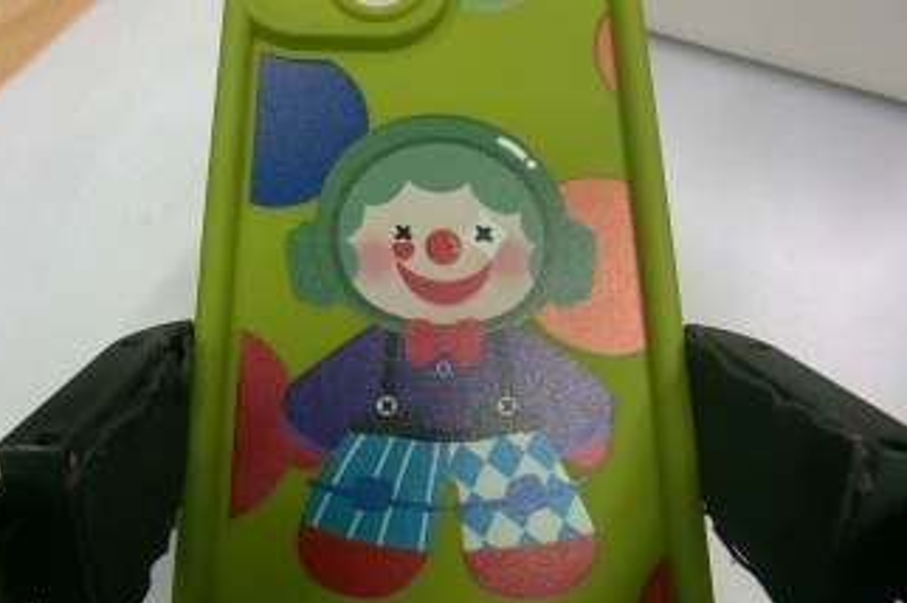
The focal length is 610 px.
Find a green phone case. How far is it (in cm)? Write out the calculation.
Position in the image: (440, 528)
Endpoints: (198, 338), (680, 338)
Size in the image = 680 − 198 = 482 px
True size ≈ 6.8 cm
Depth = focal length × true size / size in the image = 610 × 6.8 / 482 = 8.6 cm
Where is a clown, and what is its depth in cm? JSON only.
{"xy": [446, 401], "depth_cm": 8.5}
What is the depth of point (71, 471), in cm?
6.1
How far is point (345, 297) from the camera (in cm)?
8.9
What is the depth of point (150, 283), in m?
0.218
